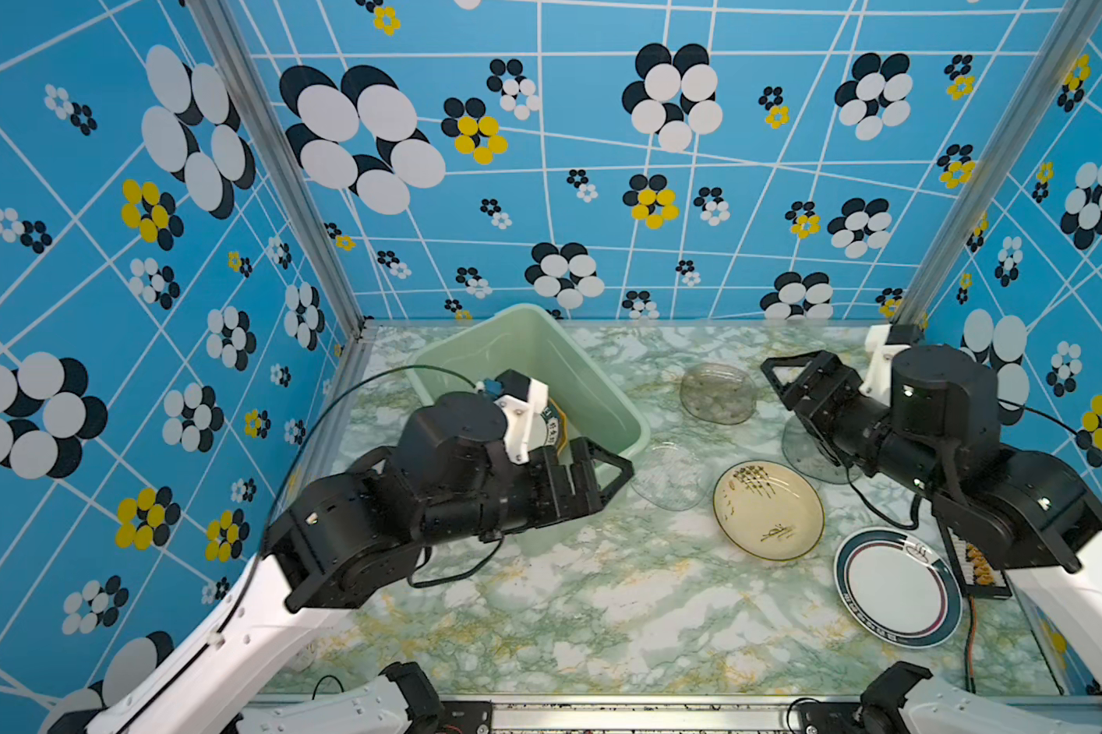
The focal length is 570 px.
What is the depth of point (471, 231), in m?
1.102
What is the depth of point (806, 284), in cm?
119.9
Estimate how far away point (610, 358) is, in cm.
117.0
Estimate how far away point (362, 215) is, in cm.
106.5
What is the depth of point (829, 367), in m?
0.550
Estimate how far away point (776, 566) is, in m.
0.896
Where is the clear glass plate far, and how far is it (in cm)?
(721, 393), 111.4 cm
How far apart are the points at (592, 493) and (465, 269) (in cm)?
80.3
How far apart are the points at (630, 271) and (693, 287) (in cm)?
14.1
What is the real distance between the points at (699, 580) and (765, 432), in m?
0.313
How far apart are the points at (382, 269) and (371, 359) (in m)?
0.186
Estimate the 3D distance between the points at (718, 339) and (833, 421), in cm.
67.0
